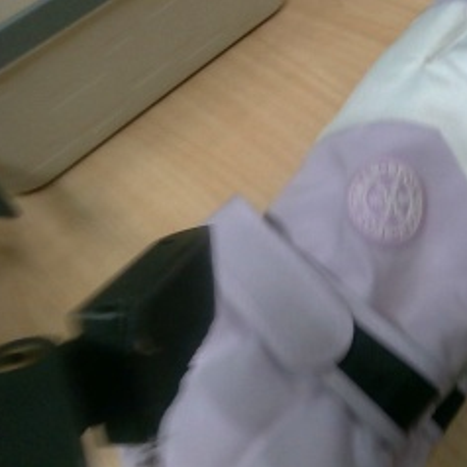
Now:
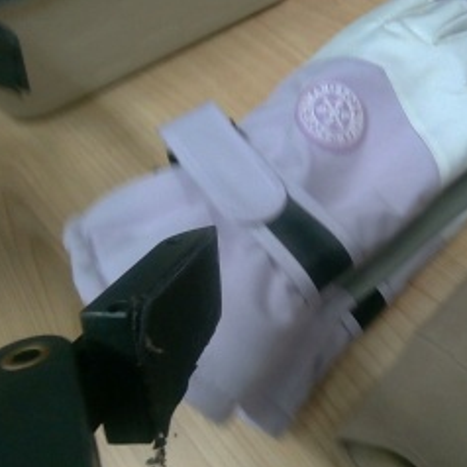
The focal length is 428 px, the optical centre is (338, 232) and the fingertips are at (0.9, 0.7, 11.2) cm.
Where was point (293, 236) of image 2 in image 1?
[366, 371]
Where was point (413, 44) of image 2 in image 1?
out of view
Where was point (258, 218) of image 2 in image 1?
[328, 360]
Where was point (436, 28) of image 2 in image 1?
out of view
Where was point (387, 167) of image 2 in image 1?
[461, 260]
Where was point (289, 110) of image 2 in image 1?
[335, 199]
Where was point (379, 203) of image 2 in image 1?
[463, 314]
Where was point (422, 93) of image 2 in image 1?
out of view
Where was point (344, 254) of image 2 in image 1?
[430, 385]
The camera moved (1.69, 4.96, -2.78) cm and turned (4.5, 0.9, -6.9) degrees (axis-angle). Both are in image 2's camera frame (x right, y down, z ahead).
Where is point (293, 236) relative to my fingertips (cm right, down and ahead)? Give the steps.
In image 1: (366, 371)
Lens distortion: small
Without the rotation = (366, 371) rotated by (-4.5, -0.9, 6.9) degrees = (341, 411)
Disparity in y = 411 - 236 = 175 px
Pixels from centre = 411 - 232 = 179 px
Depth = (focal length * move down - pixels from centre * move ahead) / disparity = (428 * 4.96 - 179 * (-2.78)) / 175 = (2122.88 - (-497.62)) / 175 = 2620.5 / 175 = 15.0 cm
Right of the camera = (x - centre x) * depth / focal length = (293 - 338) * 15.0 / 428 = -1.6 cm
Down from the camera = (y - centre y) * depth / focal length = (236 - 232) * 15.0 / 428 = 0.1 cm
Offset = (right, down, depth) - fingertips = (-1.6, 0.1, 15.0) - (0.9, 0.7, 11.2) = (-2.5, -0.6, 3.8) cm
Is that point where the fingertips would close? no
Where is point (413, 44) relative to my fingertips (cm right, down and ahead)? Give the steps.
In image 1: out of view, so can't triangulate
Depth ≈ 18.7 cm
Right of the camera = (x - centre x) * depth / focal length = (413 - 338) * 18.7 / 428 = 3.3 cm
Down from the camera = (y - centre y) * depth / focal length = (44 - 232) * 18.7 / 428 = -8.2 cm
Offset = (right, down, depth) - fingertips = (3.3, -8.2, 18.7) - (0.9, 0.7, 11.2) = (2.4, -8.9, 7.5) cm
Is that point where the fingertips would close? no
